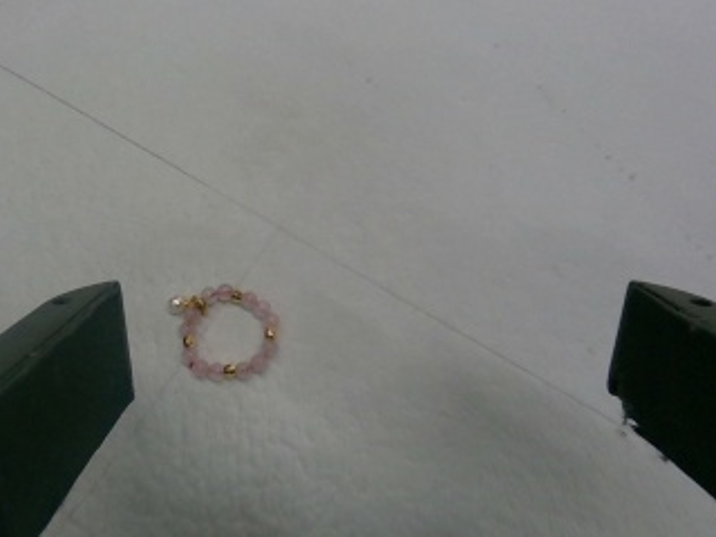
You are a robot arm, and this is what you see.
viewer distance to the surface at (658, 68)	17 centimetres.
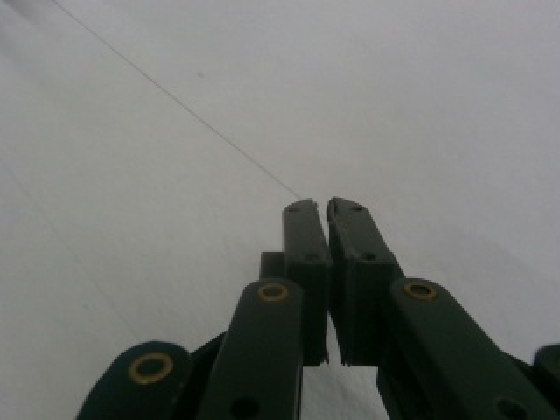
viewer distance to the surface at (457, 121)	17 centimetres.
